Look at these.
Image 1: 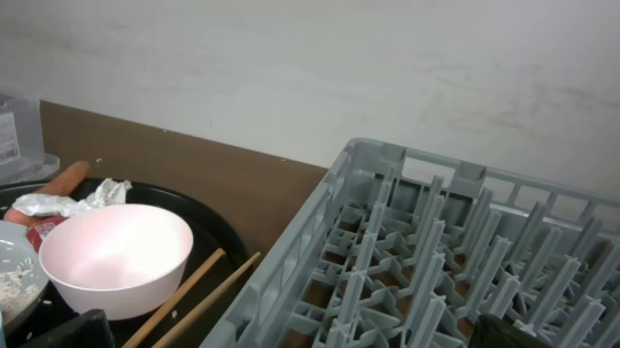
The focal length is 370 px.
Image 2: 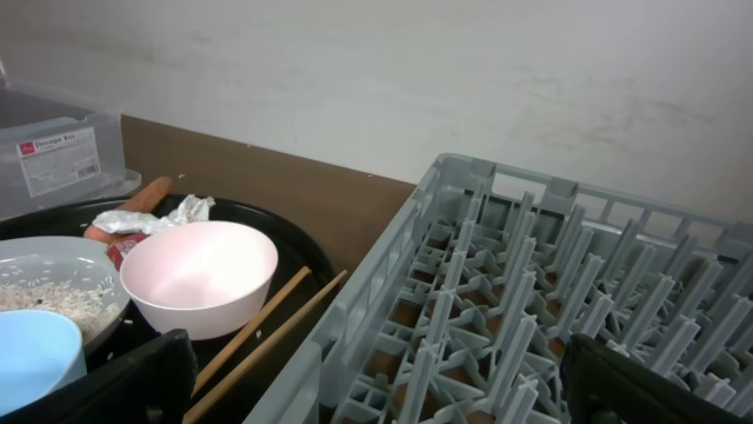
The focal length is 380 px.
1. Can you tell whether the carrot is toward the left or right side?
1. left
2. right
1
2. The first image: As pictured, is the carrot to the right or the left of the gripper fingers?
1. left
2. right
1
